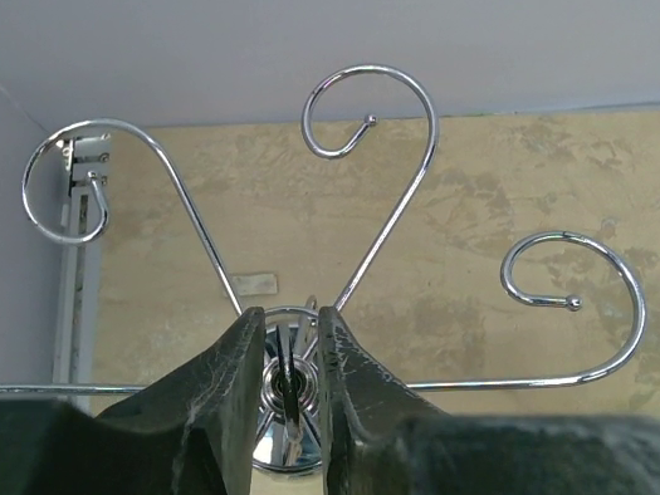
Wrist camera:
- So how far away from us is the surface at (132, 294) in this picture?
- roughly 49.8 centimetres
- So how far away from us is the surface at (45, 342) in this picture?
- roughly 49.8 centimetres
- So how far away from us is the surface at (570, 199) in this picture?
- roughly 55.7 centimetres
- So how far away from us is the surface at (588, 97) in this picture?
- roughly 58.9 centimetres
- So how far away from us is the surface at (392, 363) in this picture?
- roughly 49.2 centimetres
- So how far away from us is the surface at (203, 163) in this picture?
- roughly 54.6 centimetres
